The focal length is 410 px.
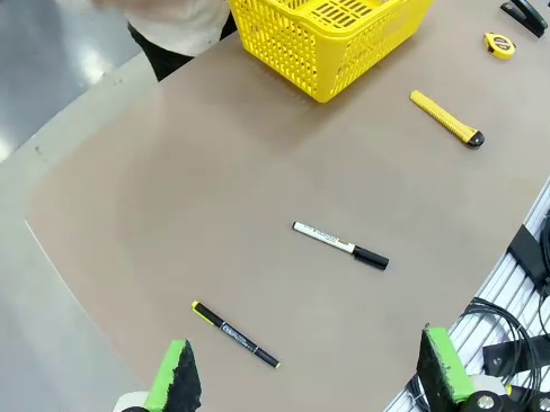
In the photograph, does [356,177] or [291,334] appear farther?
[356,177]

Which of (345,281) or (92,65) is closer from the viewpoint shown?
(345,281)

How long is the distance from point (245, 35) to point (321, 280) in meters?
0.413

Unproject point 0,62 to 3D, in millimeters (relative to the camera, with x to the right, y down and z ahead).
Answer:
(-1666, -887, 1966)

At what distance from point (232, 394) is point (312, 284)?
17.5 centimetres

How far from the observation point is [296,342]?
1.596 ft

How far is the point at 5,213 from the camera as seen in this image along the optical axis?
61.34 inches

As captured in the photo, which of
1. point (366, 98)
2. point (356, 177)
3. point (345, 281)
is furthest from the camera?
point (366, 98)

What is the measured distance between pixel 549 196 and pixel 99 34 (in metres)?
2.225

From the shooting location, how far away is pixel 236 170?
0.588 m

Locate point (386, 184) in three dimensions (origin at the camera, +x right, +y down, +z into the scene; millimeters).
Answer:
(161, -33, 577)

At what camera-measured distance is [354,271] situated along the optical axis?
523mm

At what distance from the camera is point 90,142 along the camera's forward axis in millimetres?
615

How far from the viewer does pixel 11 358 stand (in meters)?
1.295

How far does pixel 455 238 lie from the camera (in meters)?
0.541

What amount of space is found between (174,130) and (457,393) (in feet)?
1.923

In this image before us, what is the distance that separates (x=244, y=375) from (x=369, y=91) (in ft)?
1.574

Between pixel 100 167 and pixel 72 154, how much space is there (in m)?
0.064

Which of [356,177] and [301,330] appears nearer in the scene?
[301,330]

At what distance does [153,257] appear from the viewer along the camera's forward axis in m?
0.534

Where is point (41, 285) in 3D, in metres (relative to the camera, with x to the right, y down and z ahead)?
(-0.939, 0.302, 1.421)

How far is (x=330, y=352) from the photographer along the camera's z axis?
0.480 meters

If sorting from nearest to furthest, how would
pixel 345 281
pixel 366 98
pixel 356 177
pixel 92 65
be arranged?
pixel 345 281, pixel 356 177, pixel 366 98, pixel 92 65
